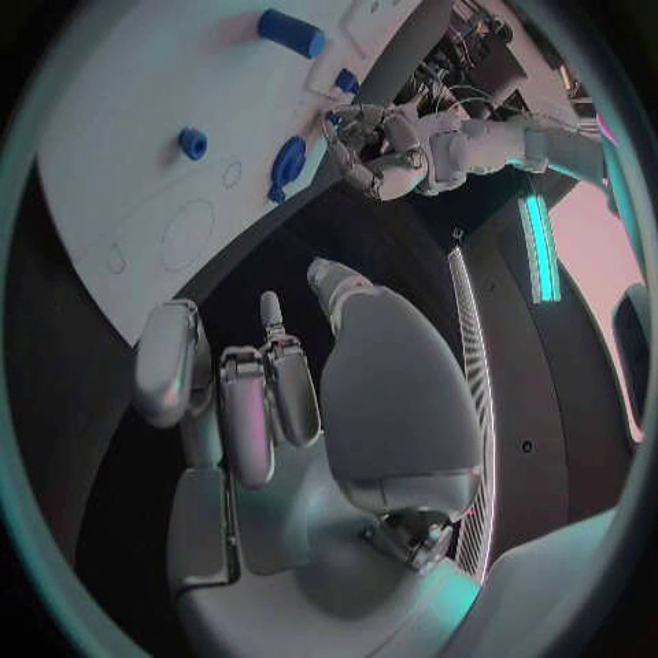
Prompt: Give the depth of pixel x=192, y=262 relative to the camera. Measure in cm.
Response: 16.4 centimetres

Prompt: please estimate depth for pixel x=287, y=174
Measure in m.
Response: 0.209 metres

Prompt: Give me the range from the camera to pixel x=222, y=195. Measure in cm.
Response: 14.7 centimetres

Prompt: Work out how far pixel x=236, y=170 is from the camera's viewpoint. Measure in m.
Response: 0.140 metres

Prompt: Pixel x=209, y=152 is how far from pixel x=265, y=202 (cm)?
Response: 14.6 centimetres

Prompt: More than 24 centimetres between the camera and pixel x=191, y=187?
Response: no

